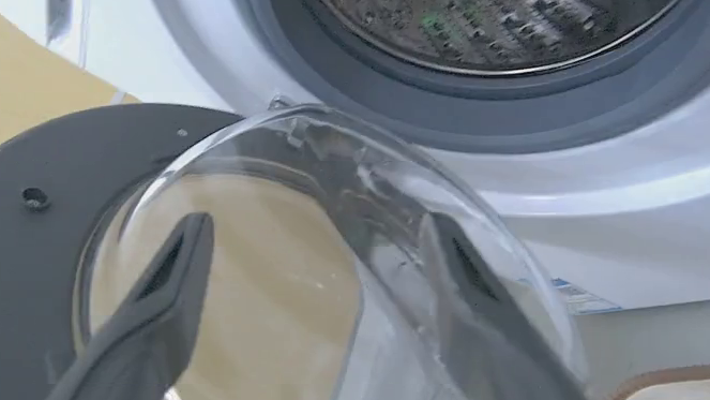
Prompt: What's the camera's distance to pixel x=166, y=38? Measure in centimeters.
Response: Maybe 48.4 cm.

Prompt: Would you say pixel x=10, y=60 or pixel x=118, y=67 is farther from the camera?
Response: That's pixel x=10, y=60.

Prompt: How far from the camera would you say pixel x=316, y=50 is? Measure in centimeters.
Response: It's about 48.5 cm away.

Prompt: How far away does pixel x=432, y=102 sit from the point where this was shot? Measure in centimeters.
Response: Roughly 50.5 cm from the viewpoint.

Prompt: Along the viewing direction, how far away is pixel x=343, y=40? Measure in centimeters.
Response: 48.5 cm from the camera.

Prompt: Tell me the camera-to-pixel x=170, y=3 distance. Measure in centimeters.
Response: Roughly 44.7 cm from the viewpoint.

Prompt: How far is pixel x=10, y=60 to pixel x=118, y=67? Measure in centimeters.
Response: Best guess: 60.5 cm.

